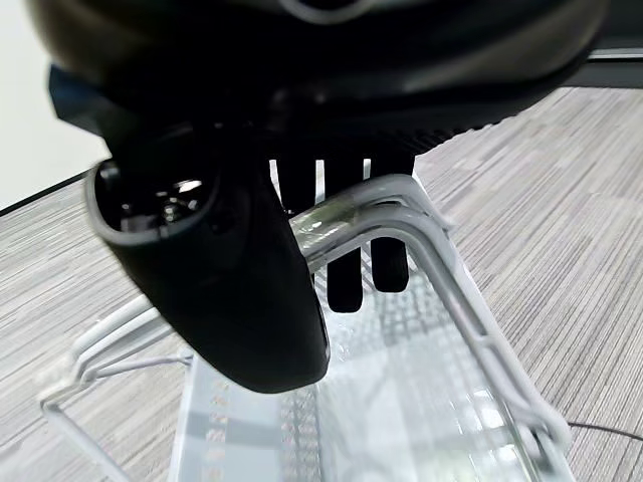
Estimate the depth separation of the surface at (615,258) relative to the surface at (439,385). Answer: Roughly 400 millimeters.
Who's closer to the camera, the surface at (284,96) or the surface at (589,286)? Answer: The surface at (284,96).
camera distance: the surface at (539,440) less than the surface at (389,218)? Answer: No.
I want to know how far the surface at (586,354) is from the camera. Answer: Roughly 587 millimeters.
